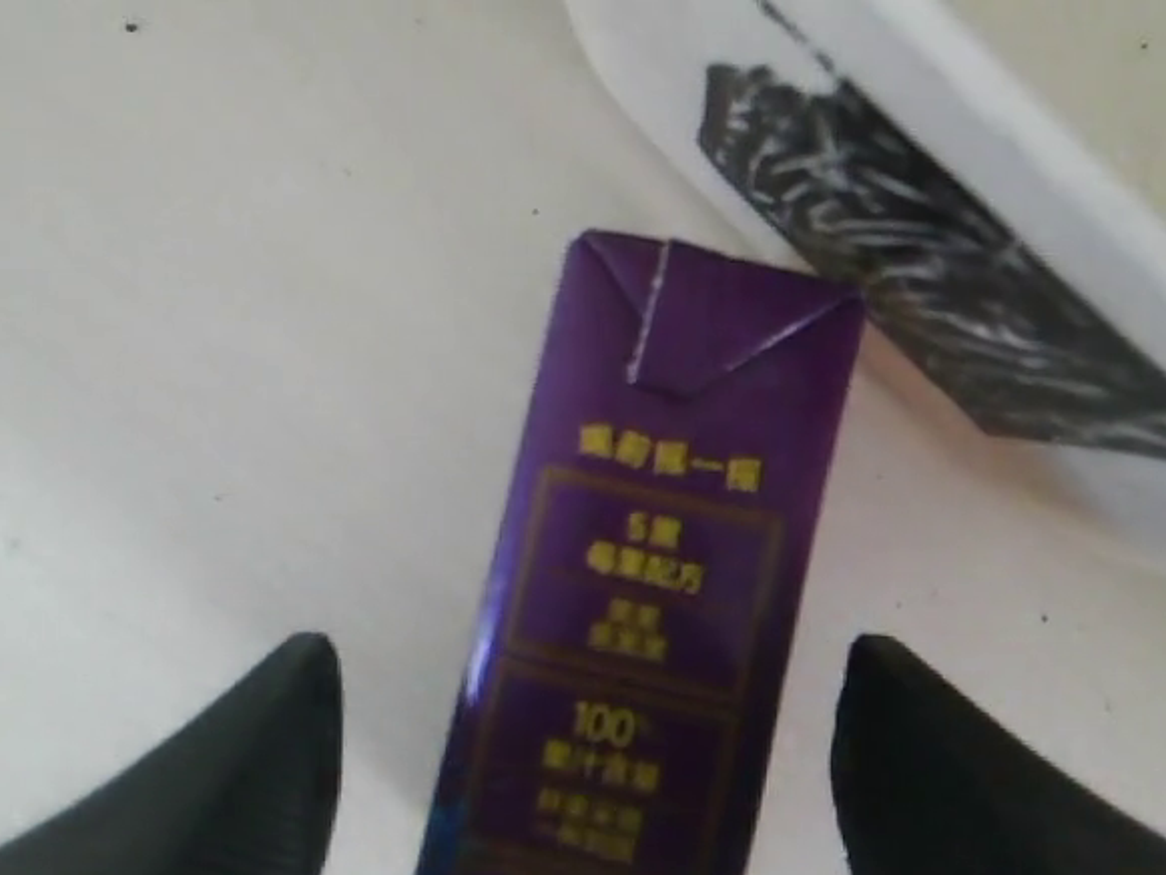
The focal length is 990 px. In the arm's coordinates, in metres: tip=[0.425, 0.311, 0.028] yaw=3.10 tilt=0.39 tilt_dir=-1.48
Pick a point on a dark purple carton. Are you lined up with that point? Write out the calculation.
Dark purple carton: at (645, 641)
Spot straight below the gripper: (596, 703)
Error right in the image ≈ 0.006 m
Error up in the image ≈ 0.011 m
Image right, in the arm's axes = (cos(yaw), sin(yaw)) = (cos(3.10), sin(3.10)) = (-0.999, 0.042)
Image up, in the arm's axes = (-sin(yaw), cos(yaw)) = (-0.042, -0.999)
Move = error right × image right + error up × image up = 0.006 × (-0.999, 0.042) + 0.011 × (-0.042, -0.999) = (-0.006, -0.011) m
Target = tip + move = (0.425, 0.311) + (-0.006, -0.011) = (0.419, 0.300) m
Length of the move = √((-0.006)² + (-0.011)²) = 0.013 m
Lined up (within 0.02 m)? 0.013 < 0.02, so yes
